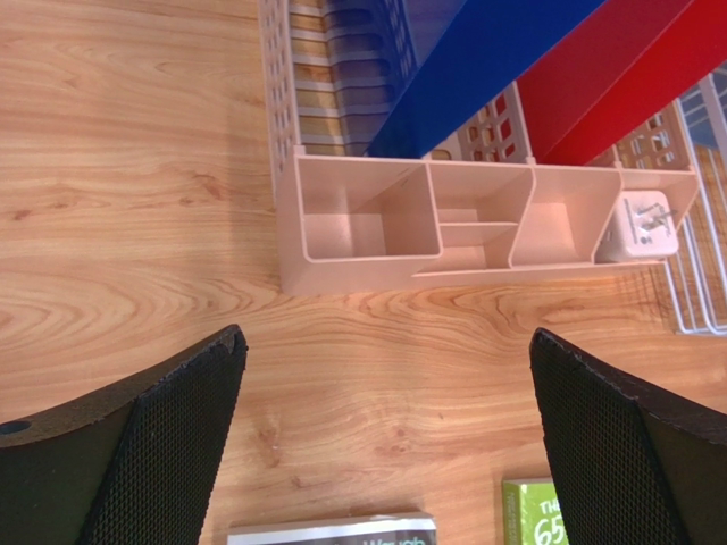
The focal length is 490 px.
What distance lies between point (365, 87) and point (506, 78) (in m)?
0.219

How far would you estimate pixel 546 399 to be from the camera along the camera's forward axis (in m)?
0.130

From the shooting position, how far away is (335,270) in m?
0.293

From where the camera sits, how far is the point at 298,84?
15.40 inches

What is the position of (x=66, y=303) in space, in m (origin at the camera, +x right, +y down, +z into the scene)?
(-0.182, 0.019, 0.309)

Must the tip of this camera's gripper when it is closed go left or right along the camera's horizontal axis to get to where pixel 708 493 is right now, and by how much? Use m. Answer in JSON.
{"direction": "right", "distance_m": 0.040}

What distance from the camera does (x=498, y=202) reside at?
36.2cm

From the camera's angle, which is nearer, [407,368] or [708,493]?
[708,493]

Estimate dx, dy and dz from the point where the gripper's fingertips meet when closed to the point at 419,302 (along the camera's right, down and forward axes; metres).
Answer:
(0.037, 0.004, 0.228)

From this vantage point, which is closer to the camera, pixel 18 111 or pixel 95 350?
pixel 95 350

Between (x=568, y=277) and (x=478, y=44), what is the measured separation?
295mm

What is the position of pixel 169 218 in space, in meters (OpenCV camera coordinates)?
(-0.131, -0.037, 0.340)

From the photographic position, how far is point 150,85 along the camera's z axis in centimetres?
36.0

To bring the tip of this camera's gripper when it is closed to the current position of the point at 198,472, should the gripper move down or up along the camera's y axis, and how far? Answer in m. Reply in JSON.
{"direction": "down", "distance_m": 0.027}

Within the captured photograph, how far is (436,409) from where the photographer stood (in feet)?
1.179

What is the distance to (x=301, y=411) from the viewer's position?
332 mm

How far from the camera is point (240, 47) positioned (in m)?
0.389

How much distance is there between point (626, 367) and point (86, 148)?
0.457 m

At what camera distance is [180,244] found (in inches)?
13.29

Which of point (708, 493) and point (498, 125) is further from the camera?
point (498, 125)

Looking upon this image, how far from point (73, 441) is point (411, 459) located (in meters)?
0.304

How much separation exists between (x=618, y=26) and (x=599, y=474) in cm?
24.3

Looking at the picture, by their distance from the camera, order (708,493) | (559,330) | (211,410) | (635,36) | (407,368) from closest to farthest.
(708,493) → (211,410) → (635,36) → (407,368) → (559,330)

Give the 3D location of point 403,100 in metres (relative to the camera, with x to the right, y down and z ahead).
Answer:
(0.019, -0.081, 0.232)

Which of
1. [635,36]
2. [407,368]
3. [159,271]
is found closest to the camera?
[635,36]

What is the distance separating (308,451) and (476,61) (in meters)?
0.258

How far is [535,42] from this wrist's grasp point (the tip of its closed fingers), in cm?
10.7
